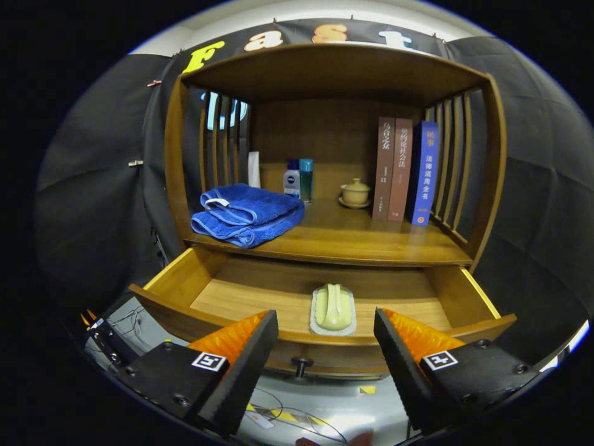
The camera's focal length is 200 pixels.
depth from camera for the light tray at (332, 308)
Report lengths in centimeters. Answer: roughly 27.6 cm
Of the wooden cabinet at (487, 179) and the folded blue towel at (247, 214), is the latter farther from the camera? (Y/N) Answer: Y
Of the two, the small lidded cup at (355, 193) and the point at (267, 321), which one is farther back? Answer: the small lidded cup at (355, 193)
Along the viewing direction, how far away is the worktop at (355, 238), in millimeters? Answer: roughly 341 mm
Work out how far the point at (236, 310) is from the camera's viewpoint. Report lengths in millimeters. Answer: roughly 312 mm
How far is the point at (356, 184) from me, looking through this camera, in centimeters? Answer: roughly 49.3 cm
